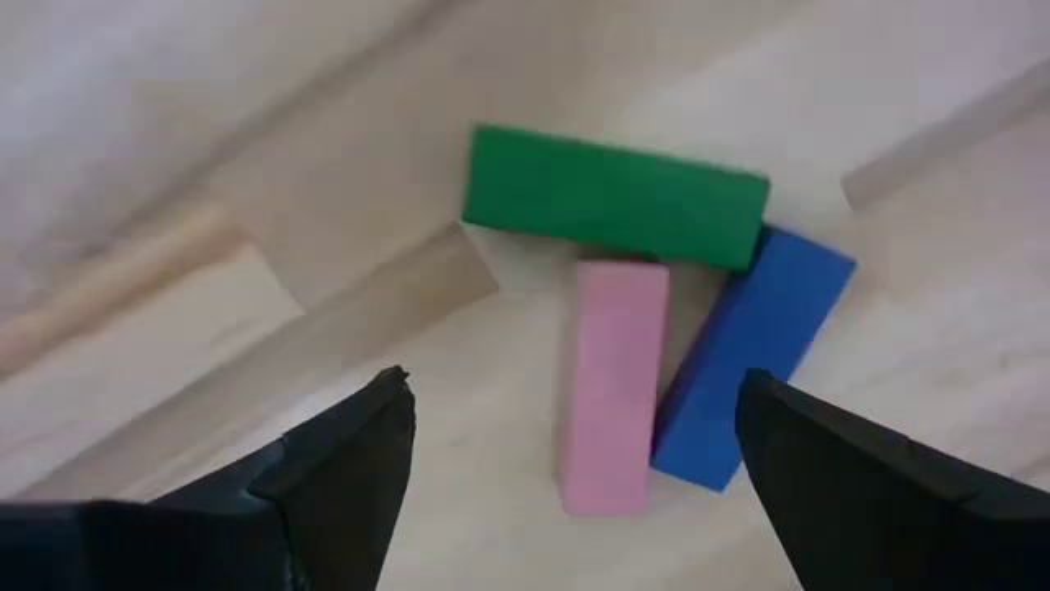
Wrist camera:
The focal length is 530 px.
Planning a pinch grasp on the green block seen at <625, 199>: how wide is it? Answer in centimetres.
around 2.3 cm
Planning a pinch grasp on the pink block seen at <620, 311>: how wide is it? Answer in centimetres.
around 2.2 cm
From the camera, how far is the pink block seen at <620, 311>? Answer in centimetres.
around 13.9 cm
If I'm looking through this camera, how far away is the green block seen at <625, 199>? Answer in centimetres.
around 13.1 cm
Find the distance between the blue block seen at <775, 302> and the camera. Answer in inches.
around 5.4 in
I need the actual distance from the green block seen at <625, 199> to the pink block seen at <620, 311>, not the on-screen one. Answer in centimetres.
around 2.9 cm
